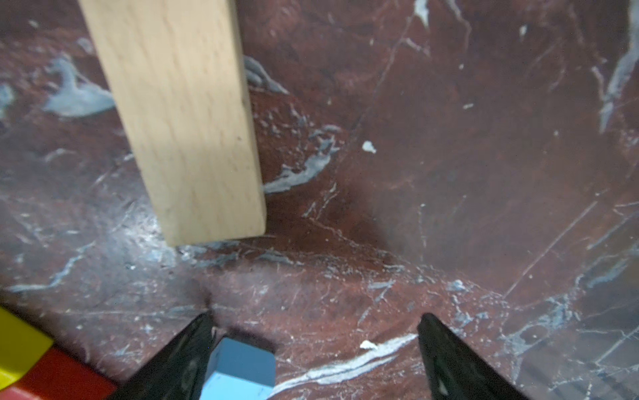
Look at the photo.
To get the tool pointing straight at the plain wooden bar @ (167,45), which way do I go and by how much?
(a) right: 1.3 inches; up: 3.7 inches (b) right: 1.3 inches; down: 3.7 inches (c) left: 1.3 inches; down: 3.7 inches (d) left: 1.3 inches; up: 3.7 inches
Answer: d
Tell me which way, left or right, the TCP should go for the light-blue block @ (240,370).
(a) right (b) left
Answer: b
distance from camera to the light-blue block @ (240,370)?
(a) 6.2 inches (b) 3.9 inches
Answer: b
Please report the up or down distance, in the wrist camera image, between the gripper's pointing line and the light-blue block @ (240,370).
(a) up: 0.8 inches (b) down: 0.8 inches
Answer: b
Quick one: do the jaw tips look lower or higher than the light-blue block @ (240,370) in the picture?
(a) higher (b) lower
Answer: a
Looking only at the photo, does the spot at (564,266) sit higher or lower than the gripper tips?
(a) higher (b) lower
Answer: a
